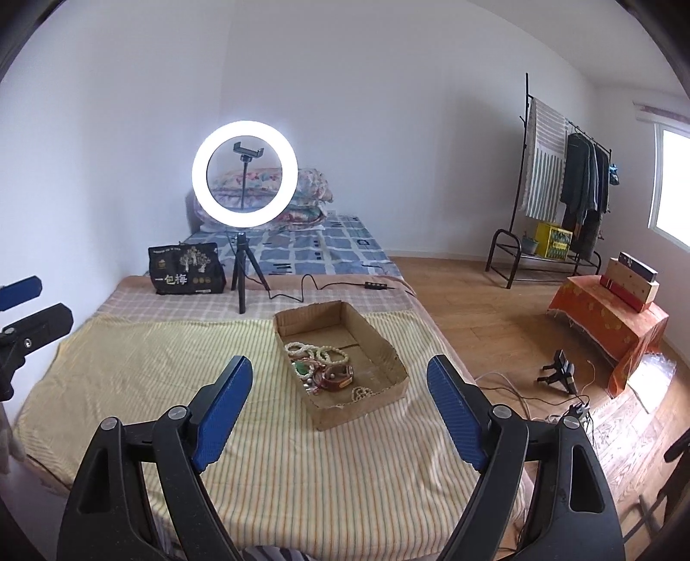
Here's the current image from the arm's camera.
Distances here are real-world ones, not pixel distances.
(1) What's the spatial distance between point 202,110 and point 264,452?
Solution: As the crow flies, point 202,110 to point 264,452 is 167.6 cm.
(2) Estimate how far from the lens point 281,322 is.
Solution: Point 281,322 has a depth from the camera of 54.4 cm.
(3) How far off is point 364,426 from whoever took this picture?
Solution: The distance between the camera and point 364,426 comes out to 37.4 cm.
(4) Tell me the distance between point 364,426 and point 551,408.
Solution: As the crow flies, point 364,426 to point 551,408 is 88.6 cm.
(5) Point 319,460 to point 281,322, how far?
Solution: The segment joining point 319,460 and point 281,322 has a length of 30.0 cm.
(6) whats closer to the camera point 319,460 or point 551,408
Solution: Between point 319,460 and point 551,408, the one closer to the camera is point 319,460.
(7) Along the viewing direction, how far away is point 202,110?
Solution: Point 202,110 lies at roughly 115.4 cm from the camera.
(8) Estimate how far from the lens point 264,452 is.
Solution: The estimated depth of point 264,452 from the camera is 31.7 cm.
